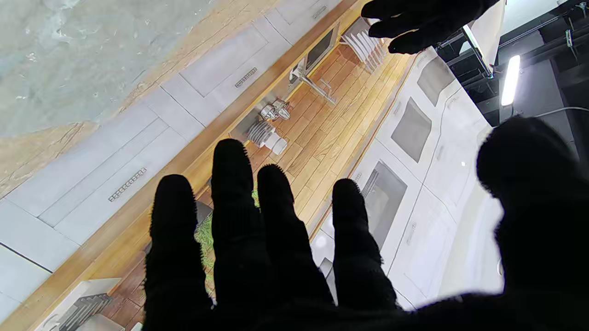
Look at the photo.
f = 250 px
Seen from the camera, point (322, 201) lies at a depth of 61.3 centimeters.
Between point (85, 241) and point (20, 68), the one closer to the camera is point (20, 68).
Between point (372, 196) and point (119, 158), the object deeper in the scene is point (372, 196).
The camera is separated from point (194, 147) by 53.0 centimeters.
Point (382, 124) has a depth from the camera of 77.0 centimeters.
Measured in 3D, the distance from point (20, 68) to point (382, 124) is 75.5 centimeters.
